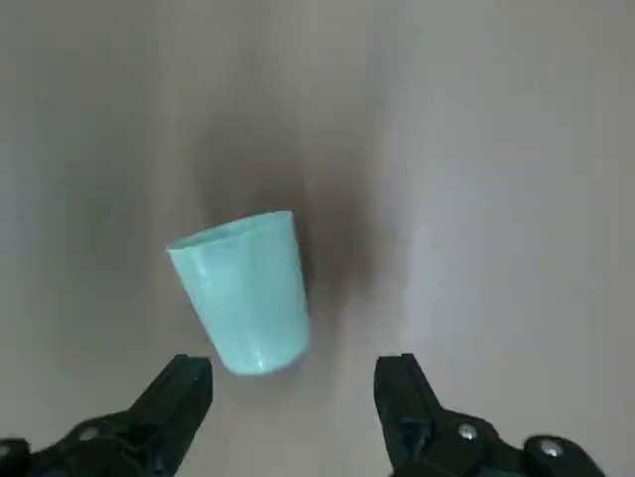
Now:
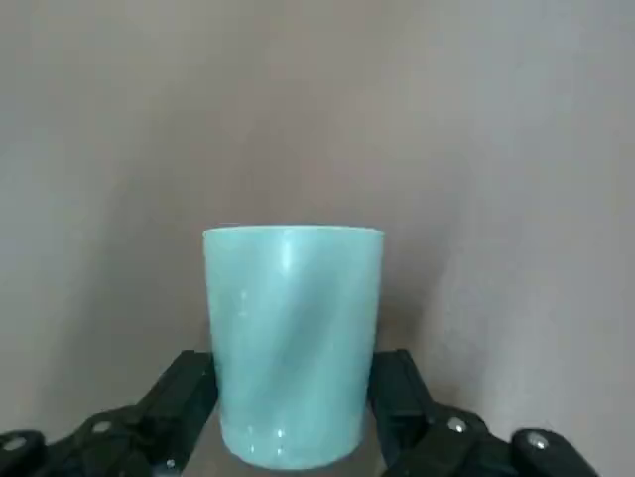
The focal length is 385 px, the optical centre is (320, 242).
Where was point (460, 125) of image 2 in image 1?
[338, 105]
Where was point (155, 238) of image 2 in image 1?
[133, 240]
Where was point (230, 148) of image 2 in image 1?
[167, 157]
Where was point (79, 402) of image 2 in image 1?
[122, 363]
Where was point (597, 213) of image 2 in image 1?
[441, 156]
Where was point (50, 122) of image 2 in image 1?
[2, 162]
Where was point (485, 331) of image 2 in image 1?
[379, 253]
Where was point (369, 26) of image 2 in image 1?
[250, 26]
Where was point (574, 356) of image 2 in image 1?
[435, 256]
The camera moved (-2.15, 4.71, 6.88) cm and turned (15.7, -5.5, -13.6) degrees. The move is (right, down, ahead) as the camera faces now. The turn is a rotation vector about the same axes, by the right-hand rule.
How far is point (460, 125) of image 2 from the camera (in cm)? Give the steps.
Match in image 1: (338, 105)
Lens distortion: small
Corrected for the turn = (338, 105) rotated by (-15.7, 5.5, 13.6) degrees = (392, 226)
Shift in y = 226 − 125 = 101 px
Pixels from centre = 226 − 242 = -16 px
Depth = (focal length × move down − pixels from centre × move ahead) / shift = (385 × 4.71 − (-16) × 6.88) / 101 = (1813.35 − (-110.08)) / 101 = 1923.43 / 101 = 19.0 cm
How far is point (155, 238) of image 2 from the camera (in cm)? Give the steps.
Match in image 1: (133, 240)
Lens distortion: small
Corrected for the turn = (133, 240) rotated by (-15.7, 5.5, 13.6) degrees = (166, 305)
Shift in y = 305 − 238 = 67 px
Pixels from centre = 305 − 242 = 63 px
Depth = (focal length × move down − pixels from centre × move ahead) / shift = (385 × 4.71 − 63 × 6.88) / 67 = (1813.35 − 433.44) / 67 = 1379.91 / 67 = 20.6 cm
